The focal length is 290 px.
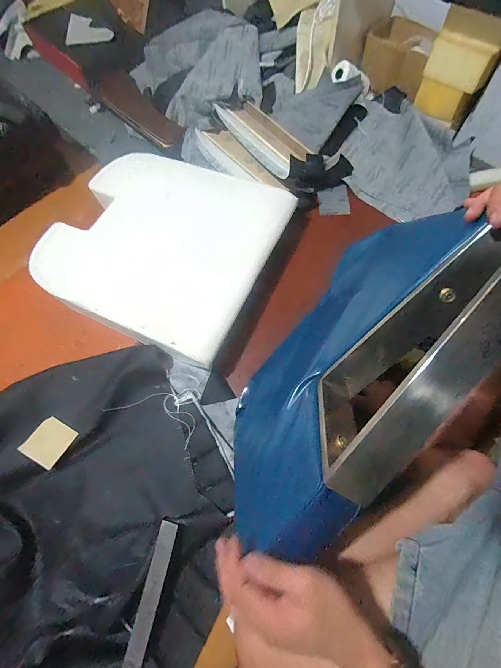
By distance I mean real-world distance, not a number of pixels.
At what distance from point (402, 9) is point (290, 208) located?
2.835ft

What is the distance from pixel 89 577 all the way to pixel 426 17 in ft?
5.920

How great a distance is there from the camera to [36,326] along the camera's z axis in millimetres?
819

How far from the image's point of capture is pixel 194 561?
549mm

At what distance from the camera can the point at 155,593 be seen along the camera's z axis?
1.632 ft

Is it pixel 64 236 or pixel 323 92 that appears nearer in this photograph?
pixel 64 236

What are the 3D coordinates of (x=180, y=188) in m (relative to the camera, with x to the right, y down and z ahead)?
(-0.189, -0.393, 0.793)

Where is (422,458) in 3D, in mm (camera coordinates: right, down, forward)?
(291, 211, 498)

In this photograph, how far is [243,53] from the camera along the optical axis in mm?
1017

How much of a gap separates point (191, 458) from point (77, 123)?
1.247m

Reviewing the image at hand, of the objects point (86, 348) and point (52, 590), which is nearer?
point (52, 590)

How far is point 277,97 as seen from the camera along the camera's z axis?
39.17 inches

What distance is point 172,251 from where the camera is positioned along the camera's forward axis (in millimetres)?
762

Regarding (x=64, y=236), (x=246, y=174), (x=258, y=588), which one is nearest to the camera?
(x=258, y=588)

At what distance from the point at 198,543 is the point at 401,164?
1108mm

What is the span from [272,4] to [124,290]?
3.928 feet

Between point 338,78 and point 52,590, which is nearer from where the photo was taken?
point 52,590

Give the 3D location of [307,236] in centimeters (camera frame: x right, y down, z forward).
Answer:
(16.1, -27.5, 83.2)

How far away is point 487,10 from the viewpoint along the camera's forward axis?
64.1 centimetres

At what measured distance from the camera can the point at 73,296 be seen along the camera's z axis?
67.9 cm

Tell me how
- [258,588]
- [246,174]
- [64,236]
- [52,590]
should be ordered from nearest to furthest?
[258,588]
[52,590]
[64,236]
[246,174]

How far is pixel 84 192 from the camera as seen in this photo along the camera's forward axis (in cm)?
93.9

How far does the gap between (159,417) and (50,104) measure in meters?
1.272
